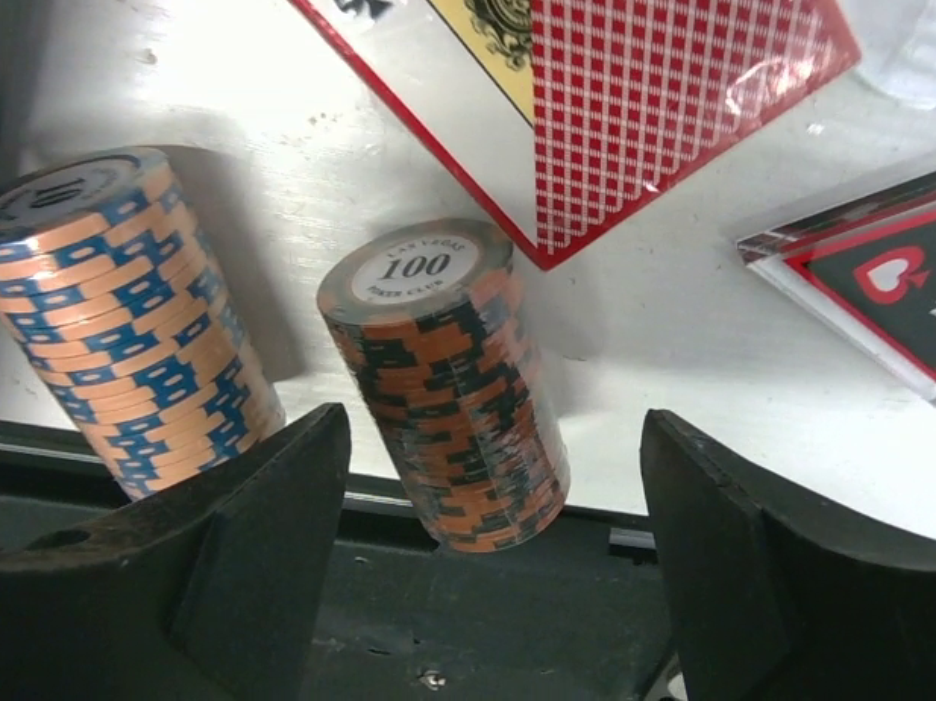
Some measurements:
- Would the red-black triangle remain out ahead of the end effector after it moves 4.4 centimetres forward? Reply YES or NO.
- NO
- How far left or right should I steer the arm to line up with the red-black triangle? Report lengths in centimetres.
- Right 9.2 centimetres
